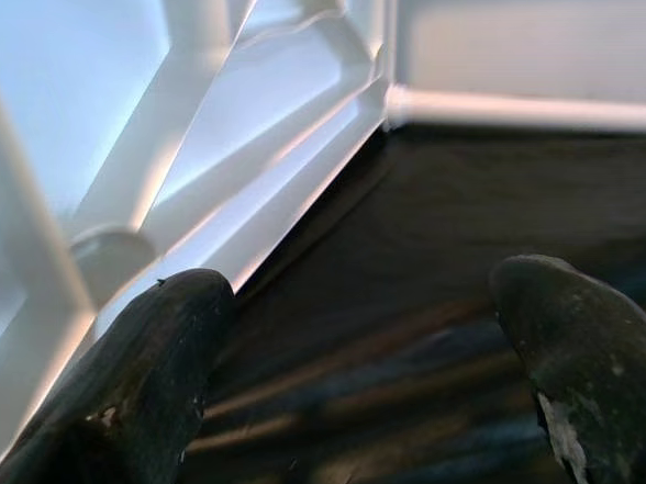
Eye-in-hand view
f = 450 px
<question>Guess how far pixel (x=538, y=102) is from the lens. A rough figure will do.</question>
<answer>18in</answer>
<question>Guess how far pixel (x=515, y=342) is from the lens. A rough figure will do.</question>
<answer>3in</answer>
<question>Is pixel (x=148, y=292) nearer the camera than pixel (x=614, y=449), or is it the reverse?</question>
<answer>Pixel (x=614, y=449)</answer>
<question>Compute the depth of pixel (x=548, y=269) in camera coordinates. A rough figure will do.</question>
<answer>3in</answer>
